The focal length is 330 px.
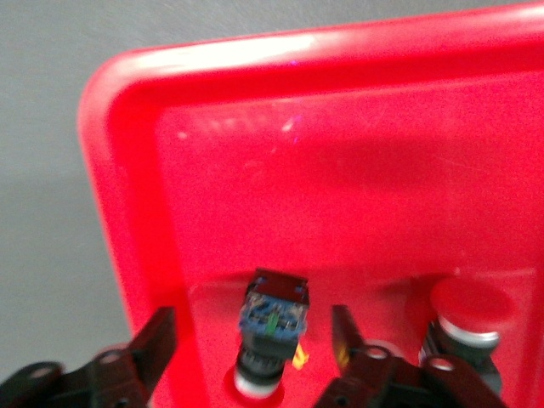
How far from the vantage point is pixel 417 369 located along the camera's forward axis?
0.108 m

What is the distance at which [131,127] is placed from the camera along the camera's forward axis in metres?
0.168

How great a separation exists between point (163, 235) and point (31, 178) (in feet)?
0.289

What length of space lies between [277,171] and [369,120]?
0.181ft

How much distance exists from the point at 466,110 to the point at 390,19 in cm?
5.8

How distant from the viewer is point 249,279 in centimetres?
20.6

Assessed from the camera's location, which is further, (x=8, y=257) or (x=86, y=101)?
(x=8, y=257)

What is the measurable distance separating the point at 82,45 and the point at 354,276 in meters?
0.197

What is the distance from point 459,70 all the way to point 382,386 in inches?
5.63

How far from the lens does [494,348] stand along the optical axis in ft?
0.539

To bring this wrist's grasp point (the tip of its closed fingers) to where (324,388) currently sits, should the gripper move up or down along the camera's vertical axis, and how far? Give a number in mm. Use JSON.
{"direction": "down", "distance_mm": 64}

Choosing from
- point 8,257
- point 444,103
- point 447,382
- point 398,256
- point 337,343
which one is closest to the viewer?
point 447,382

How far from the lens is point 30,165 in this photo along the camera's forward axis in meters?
0.194

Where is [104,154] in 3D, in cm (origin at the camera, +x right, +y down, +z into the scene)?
(-8.3, -2.6, 16.1)

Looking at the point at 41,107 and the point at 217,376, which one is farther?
the point at 217,376

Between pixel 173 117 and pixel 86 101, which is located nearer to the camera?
pixel 86 101

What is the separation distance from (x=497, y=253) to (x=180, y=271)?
0.618 feet

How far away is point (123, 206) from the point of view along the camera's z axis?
0.558 ft

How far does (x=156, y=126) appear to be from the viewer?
0.586 feet

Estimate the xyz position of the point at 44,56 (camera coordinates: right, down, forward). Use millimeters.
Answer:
(-122, -80, 174)

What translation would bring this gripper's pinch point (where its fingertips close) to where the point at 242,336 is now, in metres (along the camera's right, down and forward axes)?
(-0.008, 0.010, 0.020)

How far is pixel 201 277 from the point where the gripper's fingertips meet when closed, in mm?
60

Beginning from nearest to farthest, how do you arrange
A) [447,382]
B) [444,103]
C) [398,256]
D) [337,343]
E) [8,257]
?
[447,382], [337,343], [444,103], [398,256], [8,257]

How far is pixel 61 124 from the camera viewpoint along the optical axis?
185 millimetres

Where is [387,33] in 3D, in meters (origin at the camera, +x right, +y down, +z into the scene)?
(0.046, -0.071, 0.133)

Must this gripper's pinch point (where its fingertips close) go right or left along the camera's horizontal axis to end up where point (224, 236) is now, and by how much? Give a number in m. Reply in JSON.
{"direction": "left", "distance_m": 0.020}

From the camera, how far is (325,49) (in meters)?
0.138
